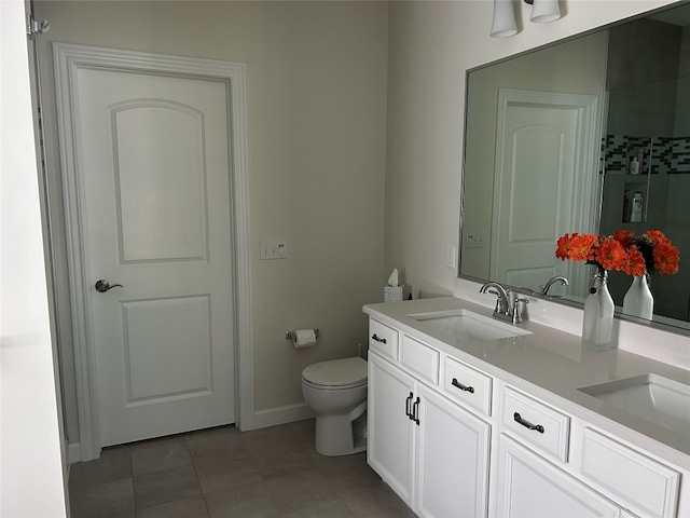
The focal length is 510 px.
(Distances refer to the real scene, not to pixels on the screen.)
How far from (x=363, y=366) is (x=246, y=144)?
56.0 inches

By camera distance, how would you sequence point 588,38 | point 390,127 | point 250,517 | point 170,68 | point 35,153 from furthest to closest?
point 390,127, point 170,68, point 250,517, point 588,38, point 35,153

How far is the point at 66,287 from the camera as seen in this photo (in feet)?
8.64

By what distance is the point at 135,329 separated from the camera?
2867mm

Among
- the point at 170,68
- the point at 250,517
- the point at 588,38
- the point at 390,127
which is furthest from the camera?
the point at 390,127

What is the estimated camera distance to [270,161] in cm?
298

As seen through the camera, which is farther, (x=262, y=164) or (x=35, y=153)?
(x=262, y=164)

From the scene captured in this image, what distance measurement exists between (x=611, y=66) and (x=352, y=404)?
6.37ft

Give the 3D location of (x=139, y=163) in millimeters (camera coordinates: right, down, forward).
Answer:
(-1104, -513, 2762)

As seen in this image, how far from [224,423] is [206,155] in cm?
161

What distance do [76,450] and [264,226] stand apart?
1.58 meters

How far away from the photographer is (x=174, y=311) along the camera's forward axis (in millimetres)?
2941

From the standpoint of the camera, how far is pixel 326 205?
3.18 metres

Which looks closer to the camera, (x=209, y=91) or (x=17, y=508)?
(x=17, y=508)

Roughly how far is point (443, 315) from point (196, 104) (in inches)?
69.5

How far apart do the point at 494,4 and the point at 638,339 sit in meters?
1.51

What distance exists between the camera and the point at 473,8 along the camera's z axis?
2453mm

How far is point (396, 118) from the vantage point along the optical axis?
125 inches

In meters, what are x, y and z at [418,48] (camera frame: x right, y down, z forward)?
(0.42, -1.19, 2.90)

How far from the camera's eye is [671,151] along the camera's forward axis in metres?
1.64

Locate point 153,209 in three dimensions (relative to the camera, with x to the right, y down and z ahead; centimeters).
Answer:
(-105, -27, 282)

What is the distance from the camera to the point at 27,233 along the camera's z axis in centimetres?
140

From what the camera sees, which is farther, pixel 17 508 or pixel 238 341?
pixel 238 341
